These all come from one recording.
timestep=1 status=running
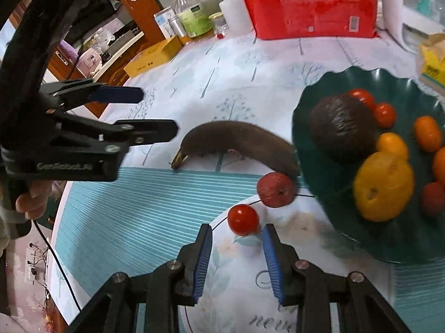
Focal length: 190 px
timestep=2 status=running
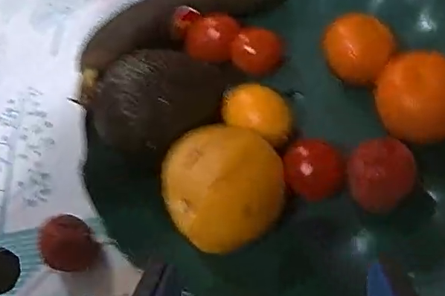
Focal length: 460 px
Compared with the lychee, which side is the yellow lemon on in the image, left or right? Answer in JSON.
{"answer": "left"}
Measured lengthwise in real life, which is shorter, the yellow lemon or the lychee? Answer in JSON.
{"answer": "lychee"}
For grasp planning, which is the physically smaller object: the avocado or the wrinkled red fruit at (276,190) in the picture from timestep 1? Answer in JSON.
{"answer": "wrinkled red fruit"}
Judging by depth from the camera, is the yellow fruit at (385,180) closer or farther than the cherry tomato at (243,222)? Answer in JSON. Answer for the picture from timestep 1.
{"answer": "closer"}
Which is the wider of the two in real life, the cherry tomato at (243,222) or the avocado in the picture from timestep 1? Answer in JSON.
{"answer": "avocado"}
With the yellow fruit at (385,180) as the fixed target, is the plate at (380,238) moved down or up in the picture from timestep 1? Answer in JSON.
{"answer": "up"}
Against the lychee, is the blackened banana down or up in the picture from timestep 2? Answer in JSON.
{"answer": "up"}
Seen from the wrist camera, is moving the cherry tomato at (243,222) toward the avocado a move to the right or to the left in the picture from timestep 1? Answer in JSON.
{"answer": "right"}
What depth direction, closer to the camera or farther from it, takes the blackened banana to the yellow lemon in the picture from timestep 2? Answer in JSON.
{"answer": "closer"}
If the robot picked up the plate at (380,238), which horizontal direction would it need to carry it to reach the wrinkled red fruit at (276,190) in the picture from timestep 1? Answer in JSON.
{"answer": "left"}
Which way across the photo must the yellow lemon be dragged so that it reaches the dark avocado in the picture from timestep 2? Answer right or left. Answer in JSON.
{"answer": "left"}
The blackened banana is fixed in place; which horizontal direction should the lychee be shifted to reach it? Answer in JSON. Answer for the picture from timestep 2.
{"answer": "left"}
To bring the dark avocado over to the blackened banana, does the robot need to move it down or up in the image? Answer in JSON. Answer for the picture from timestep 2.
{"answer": "up"}
